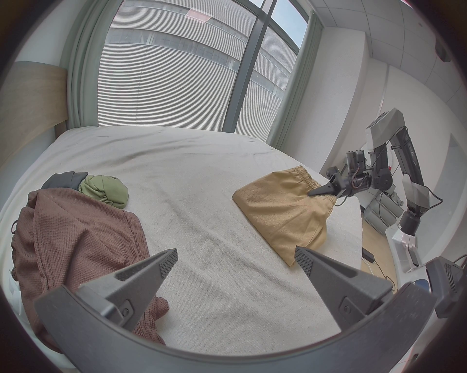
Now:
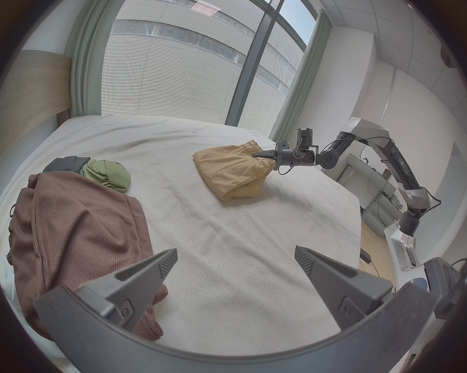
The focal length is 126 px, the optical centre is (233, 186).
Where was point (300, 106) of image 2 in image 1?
[295, 109]
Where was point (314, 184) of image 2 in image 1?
hidden
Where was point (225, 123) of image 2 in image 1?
[222, 129]
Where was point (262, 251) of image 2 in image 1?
[262, 262]
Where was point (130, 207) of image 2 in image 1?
[129, 223]
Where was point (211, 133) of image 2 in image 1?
[208, 142]
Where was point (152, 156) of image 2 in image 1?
[150, 168]
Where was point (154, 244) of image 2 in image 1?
hidden
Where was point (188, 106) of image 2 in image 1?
[185, 115]
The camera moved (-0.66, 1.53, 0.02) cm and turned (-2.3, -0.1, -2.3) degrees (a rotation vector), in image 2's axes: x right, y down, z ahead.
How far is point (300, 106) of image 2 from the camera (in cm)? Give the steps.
Match in image 1: (295, 109)
Lens distortion: too large to triangulate
Depth by eye ≈ 164.3 cm
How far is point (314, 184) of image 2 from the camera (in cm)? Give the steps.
Match in image 1: hidden, so can't triangulate
Depth by eye ≈ 63.8 cm
